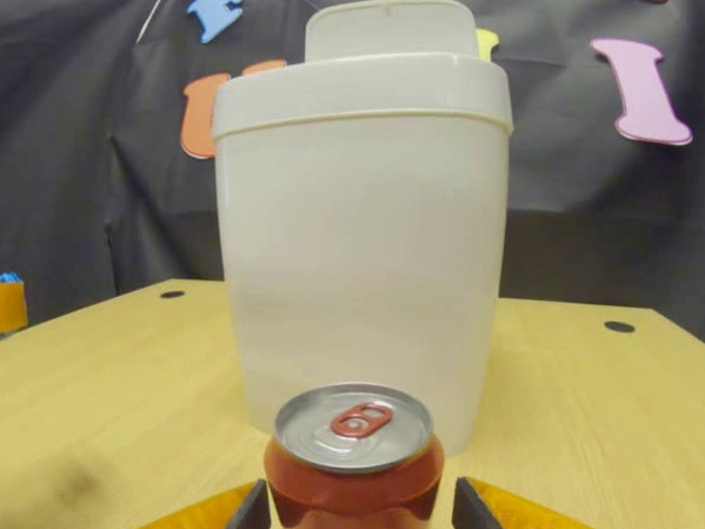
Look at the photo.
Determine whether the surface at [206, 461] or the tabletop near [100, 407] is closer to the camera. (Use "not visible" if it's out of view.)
The surface at [206, 461]
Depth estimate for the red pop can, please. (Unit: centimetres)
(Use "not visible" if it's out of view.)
9.3cm
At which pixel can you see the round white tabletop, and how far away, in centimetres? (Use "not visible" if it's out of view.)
not visible
